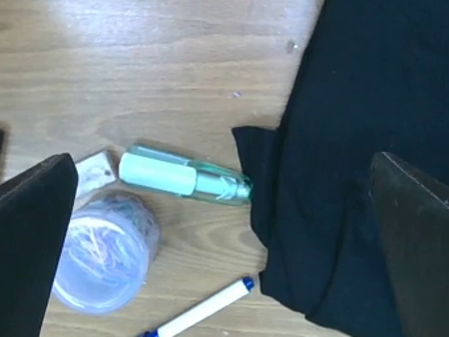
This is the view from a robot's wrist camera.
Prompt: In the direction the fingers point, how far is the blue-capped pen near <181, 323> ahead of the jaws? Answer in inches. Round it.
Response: 1 inch.

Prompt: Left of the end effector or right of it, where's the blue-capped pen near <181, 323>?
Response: Left.

